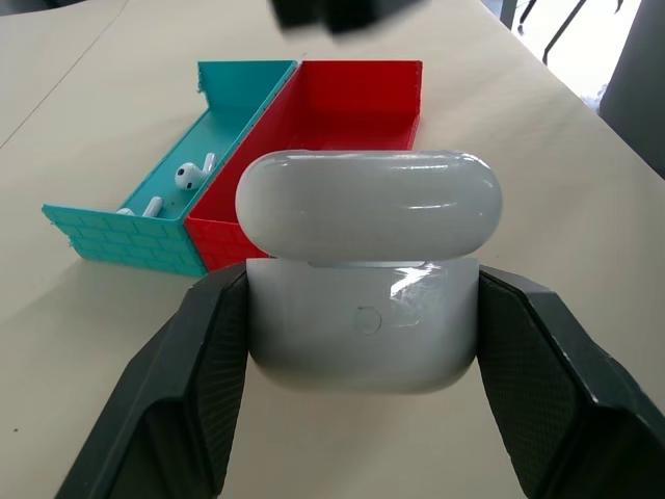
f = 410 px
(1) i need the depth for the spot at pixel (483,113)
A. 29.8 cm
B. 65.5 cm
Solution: A. 29.8 cm
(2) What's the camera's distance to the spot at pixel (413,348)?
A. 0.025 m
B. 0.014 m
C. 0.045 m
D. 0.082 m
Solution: D. 0.082 m
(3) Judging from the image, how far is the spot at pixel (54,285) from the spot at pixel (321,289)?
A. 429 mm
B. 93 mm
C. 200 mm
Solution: C. 200 mm
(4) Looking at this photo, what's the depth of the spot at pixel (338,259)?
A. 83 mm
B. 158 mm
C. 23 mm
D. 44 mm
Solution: A. 83 mm
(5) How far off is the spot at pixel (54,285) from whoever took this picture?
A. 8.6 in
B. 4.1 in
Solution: A. 8.6 in
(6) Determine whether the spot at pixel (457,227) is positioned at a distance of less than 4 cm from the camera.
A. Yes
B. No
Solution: B. No
